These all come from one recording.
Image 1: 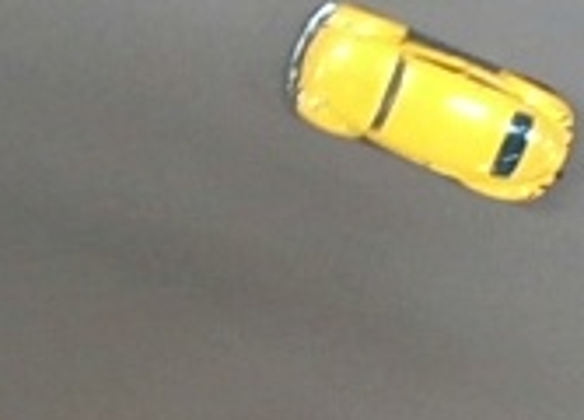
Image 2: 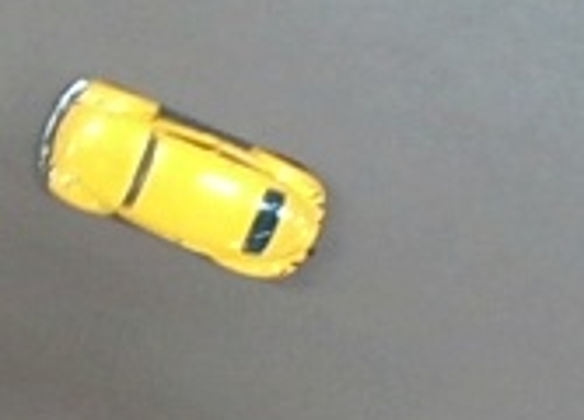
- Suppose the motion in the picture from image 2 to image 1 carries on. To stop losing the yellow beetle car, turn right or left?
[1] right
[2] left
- 1
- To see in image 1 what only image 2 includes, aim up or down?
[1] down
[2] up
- 2
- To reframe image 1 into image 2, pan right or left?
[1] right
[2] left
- 1
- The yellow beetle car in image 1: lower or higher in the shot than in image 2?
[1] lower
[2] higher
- 2
